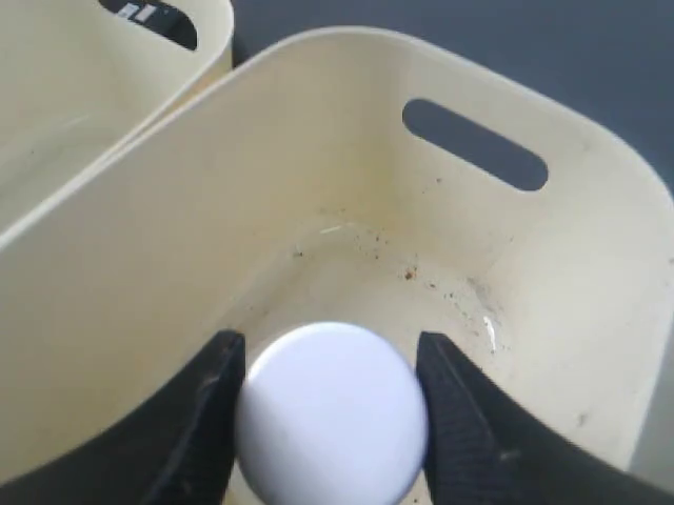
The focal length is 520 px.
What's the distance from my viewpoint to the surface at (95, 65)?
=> 33.6cm from the camera.
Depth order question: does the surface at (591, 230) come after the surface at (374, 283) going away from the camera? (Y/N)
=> N.
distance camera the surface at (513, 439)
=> Roughly 7.4cm from the viewpoint.
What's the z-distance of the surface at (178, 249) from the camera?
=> Estimated at 22.5cm.
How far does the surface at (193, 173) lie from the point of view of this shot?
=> Close to 20.6cm.
